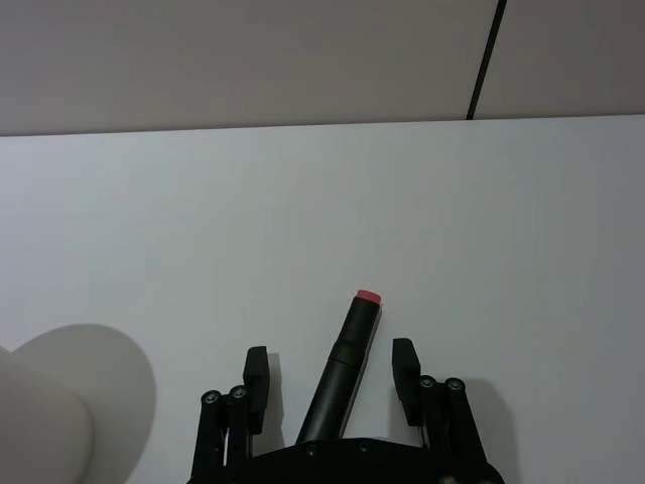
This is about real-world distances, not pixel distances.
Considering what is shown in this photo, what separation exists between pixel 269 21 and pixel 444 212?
0.508 ft

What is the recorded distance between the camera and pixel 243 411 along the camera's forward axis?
0.474ft

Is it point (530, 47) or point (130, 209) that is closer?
point (530, 47)

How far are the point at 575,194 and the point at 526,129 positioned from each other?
56 millimetres

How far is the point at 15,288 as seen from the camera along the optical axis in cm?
23.9

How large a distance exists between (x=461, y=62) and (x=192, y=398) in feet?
0.82

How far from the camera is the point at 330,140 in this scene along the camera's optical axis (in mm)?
281

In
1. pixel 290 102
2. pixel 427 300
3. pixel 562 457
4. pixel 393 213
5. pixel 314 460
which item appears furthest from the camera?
pixel 290 102

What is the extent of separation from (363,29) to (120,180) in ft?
0.62

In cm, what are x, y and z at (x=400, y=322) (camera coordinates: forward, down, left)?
(21.2, 4.3, -4.3)

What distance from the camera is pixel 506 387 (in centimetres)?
19.2

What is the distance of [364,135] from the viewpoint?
0.28 m

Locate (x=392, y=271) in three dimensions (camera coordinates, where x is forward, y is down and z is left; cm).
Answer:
(23.0, 1.7, -4.1)

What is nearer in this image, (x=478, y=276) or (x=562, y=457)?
(x=562, y=457)

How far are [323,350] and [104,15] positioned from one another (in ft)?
0.74

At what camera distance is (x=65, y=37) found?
0.24m

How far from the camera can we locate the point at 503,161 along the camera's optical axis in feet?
0.87

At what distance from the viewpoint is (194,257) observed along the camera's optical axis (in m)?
0.25

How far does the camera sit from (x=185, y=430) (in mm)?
188

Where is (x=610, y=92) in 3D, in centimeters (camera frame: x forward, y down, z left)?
(26.3, -10.0, -19.3)

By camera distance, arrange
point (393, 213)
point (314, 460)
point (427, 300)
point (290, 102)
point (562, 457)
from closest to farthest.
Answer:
point (314, 460) < point (562, 457) < point (427, 300) < point (393, 213) < point (290, 102)

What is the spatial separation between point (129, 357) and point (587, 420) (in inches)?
9.01
